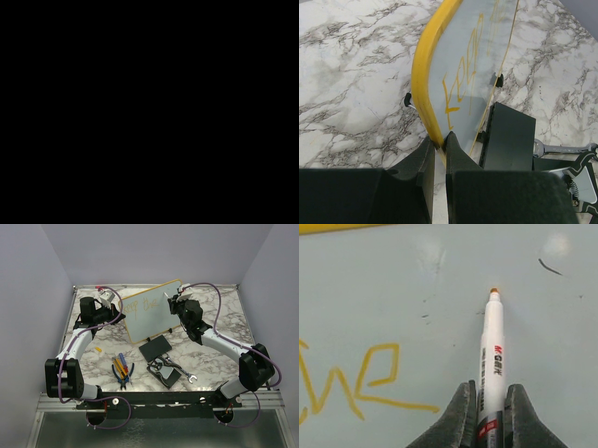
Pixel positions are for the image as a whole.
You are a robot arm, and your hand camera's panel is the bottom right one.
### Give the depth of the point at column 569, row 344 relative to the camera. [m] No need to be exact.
0.21 meters

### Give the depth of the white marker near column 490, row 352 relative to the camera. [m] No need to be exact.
0.16 meters

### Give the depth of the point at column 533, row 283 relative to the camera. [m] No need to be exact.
0.20 meters

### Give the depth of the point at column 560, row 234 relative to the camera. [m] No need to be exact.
0.18 meters

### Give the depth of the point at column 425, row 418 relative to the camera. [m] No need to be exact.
0.24 meters

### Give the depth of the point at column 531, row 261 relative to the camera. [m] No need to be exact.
0.19 meters

